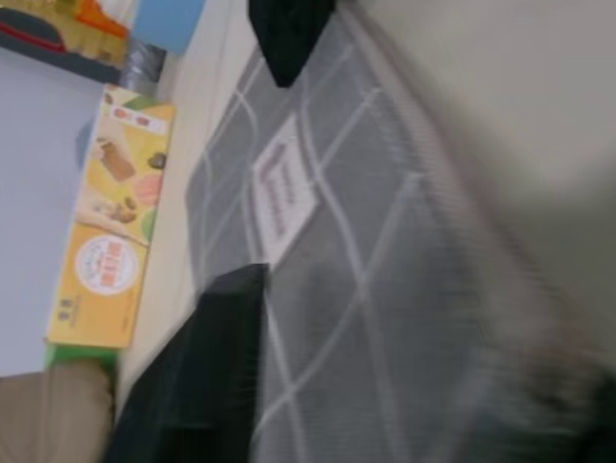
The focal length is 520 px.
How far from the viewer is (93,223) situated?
0.409m

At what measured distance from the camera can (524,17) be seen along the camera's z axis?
0.099 meters

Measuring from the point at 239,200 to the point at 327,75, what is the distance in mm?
63

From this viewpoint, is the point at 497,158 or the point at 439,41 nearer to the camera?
the point at 497,158

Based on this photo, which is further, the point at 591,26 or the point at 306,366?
the point at 306,366

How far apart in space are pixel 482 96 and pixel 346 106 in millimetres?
59

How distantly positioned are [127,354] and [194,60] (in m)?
0.248

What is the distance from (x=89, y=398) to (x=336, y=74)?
323 mm

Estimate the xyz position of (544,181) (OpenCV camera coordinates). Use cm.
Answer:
(3.9, -0.8, 8.5)

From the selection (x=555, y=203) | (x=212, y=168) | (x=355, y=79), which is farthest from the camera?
(x=212, y=168)

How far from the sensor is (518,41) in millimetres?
99

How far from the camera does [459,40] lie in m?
0.114

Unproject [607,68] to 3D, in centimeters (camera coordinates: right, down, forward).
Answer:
(4.6, -2.5, 8.0)

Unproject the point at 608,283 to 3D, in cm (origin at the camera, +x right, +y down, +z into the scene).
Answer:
(4.2, 0.7, 7.2)

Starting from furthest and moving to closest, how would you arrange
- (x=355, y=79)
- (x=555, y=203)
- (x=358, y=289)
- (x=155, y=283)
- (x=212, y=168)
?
(x=155, y=283), (x=212, y=168), (x=355, y=79), (x=358, y=289), (x=555, y=203)

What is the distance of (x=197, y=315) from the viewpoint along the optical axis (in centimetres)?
8.9

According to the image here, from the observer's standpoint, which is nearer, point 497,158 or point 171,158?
point 497,158

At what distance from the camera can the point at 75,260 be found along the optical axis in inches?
15.64

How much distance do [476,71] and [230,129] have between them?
173mm

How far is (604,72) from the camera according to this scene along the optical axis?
80 millimetres

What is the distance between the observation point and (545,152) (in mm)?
86

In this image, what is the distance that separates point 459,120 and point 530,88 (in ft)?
0.067

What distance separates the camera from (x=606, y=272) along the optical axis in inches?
2.85
